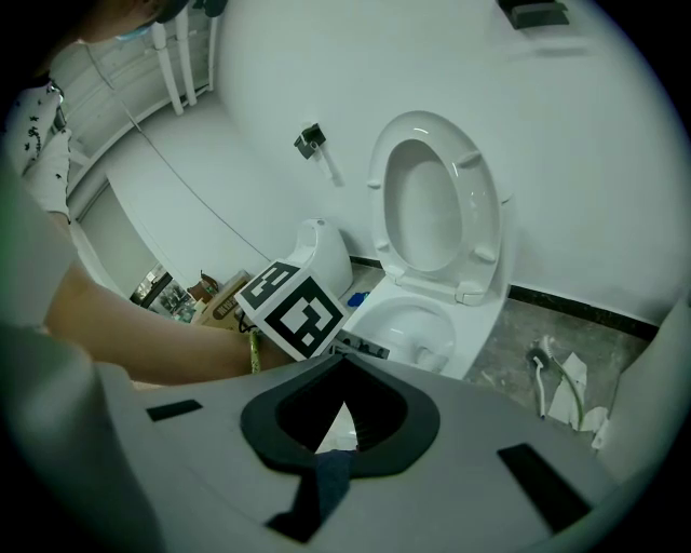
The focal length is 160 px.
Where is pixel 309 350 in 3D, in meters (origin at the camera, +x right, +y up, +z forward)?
(-0.030, -0.060, 0.126)

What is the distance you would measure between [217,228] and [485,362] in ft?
7.781

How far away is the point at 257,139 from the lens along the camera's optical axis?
1196 millimetres

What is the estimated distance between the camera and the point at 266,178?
5.323 feet

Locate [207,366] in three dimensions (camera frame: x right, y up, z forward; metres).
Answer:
(-0.123, -0.080, 0.109)

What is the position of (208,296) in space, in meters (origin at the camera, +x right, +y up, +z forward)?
(-1.372, -0.193, 1.348)

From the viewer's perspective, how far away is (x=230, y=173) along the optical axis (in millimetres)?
1402

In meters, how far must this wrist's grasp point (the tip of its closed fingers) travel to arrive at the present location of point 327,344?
0.032

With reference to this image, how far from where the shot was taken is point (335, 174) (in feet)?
3.097

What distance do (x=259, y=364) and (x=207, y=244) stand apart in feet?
6.497

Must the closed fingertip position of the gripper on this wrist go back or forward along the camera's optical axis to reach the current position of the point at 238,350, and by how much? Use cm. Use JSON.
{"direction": "forward", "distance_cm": 1.9}

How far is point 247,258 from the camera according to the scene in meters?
1.715

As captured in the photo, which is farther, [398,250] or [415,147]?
[398,250]

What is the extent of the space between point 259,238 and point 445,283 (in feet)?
6.284

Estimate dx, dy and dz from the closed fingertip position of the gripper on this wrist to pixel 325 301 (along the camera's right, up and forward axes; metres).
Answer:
(-0.010, 0.032, 0.033)

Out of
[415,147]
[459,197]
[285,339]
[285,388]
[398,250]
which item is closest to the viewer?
[285,388]

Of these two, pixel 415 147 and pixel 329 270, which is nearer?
pixel 415 147

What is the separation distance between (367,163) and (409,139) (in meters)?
0.541

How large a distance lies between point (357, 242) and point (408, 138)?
1051mm

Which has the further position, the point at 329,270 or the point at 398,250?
the point at 329,270

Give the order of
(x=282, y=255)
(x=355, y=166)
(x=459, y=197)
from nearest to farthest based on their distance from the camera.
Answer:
(x=459, y=197)
(x=355, y=166)
(x=282, y=255)

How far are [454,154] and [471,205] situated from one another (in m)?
0.102

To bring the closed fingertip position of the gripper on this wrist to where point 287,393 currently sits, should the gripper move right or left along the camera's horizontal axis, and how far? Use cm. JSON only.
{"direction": "left", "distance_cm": 1.9}

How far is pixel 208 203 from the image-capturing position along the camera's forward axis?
135.9 cm

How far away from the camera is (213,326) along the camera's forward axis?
1.159m

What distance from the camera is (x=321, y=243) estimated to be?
1091mm

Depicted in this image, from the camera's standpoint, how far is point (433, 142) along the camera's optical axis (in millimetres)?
240
